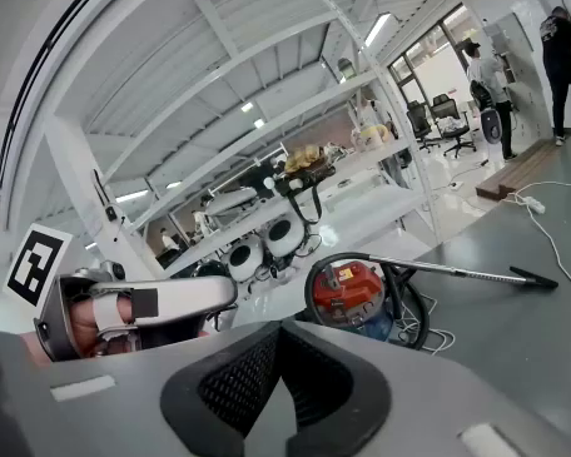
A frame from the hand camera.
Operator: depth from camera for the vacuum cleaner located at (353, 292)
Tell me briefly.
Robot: Somewhere near 0.67 meters.
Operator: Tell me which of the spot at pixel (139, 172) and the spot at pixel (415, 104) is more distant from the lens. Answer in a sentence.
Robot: The spot at pixel (415, 104) sits farther back.
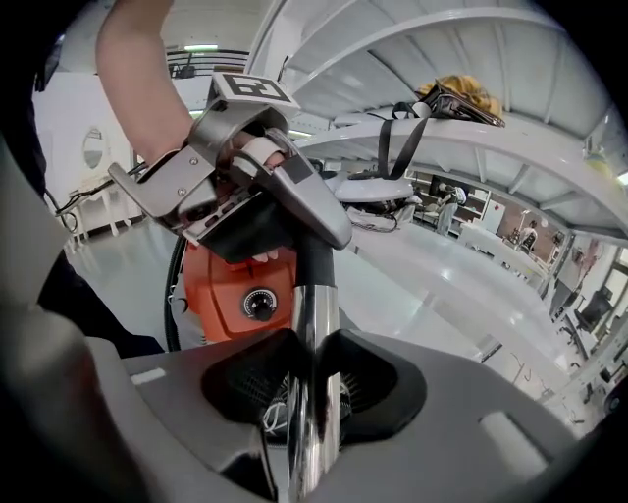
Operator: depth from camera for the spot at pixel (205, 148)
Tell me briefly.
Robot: Somewhere near 0.07 meters.
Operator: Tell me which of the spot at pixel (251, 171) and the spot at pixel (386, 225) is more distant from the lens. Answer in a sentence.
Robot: The spot at pixel (386, 225) sits farther back.
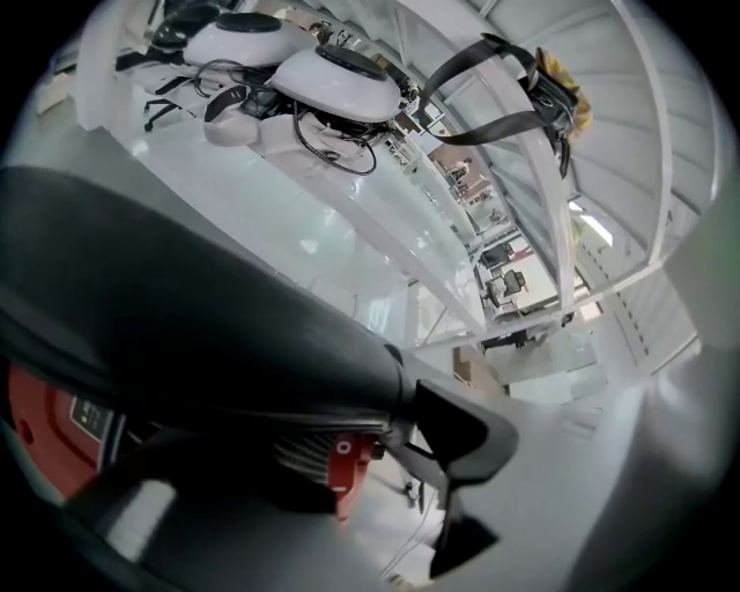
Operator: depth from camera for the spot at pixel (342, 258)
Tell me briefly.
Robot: Somewhere near 0.92 meters.
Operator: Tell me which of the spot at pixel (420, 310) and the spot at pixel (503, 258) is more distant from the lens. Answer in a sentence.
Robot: The spot at pixel (503, 258) sits farther back.
